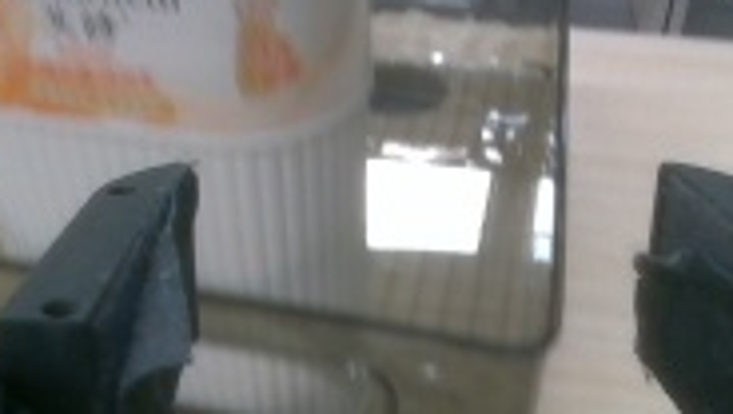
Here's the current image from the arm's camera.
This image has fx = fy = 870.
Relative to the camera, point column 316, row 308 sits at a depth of 20.1 centimetres.
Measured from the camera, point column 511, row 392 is 20.5 centimetres away.
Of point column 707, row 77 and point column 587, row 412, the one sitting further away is point column 707, row 77.
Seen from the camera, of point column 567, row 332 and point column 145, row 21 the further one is point column 567, row 332.
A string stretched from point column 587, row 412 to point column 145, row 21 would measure 18.5 centimetres.
